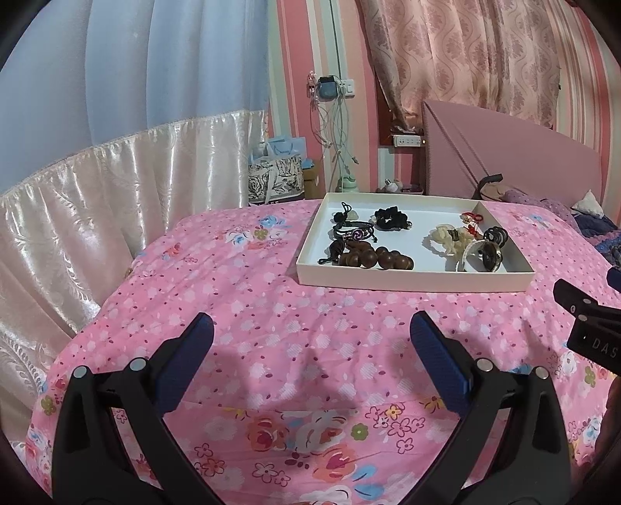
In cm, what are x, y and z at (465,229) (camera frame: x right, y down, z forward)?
(25.1, -3.1, 32.9)

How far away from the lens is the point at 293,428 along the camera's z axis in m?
0.150

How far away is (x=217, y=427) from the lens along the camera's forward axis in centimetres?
14.8

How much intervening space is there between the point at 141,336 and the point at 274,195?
2.244 feet

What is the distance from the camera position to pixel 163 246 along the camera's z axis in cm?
40.7

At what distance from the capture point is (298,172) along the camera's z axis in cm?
84.9

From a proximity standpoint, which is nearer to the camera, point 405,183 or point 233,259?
point 233,259

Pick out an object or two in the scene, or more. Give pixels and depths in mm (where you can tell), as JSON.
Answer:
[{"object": "black bracelet", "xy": [354, 232]}, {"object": "satin curtain", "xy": [97, 218]}, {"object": "red charm", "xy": [472, 222]}, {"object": "shallow white tray", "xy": [411, 279], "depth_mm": 259}, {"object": "cream bracelet", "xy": [452, 237]}, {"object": "black scrunchie", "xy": [389, 218], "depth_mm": 425}]

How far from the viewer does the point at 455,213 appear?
0.423 metres

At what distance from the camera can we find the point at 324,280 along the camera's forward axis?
289mm

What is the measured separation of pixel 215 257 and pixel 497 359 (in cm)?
39.5

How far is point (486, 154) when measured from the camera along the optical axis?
36.85 inches

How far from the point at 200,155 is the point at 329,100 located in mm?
758

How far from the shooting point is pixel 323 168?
1.206 meters

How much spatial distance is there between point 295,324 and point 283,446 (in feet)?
0.433

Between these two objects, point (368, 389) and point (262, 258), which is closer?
point (368, 389)

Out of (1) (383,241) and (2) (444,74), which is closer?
(1) (383,241)

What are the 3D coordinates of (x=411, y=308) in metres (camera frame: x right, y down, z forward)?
(0.115, 0.067, 0.247)
